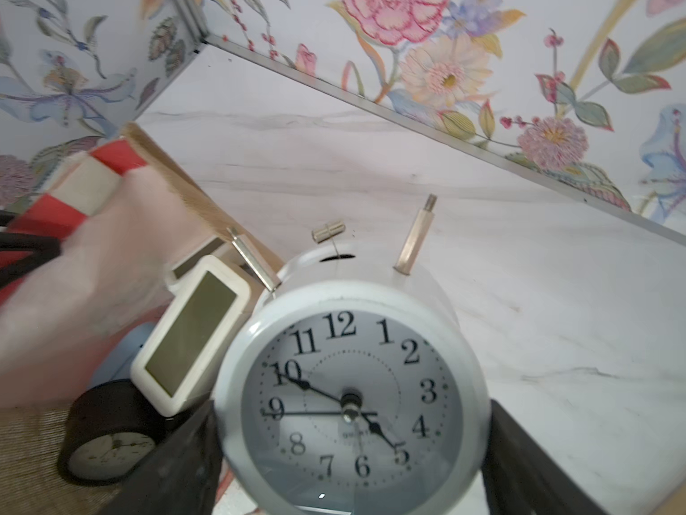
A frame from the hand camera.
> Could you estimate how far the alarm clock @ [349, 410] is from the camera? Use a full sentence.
From the viewpoint of this photo, the alarm clock @ [349, 410] is 9.5 centimetres away.
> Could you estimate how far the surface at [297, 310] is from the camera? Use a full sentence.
From the viewpoint of this photo, the surface at [297, 310] is 8.7 centimetres away.
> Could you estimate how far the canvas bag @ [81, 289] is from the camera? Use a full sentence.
From the viewpoint of this photo, the canvas bag @ [81, 289] is 26.6 centimetres away.
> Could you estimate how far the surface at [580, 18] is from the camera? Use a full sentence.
From the viewpoint of this photo, the surface at [580, 18] is 31.2 centimetres away.
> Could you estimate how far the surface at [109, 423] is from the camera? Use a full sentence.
From the viewpoint of this photo, the surface at [109, 423] is 27.7 centimetres away.
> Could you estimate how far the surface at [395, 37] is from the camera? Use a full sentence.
From the viewpoint of this photo, the surface at [395, 37] is 43.1 centimetres away.
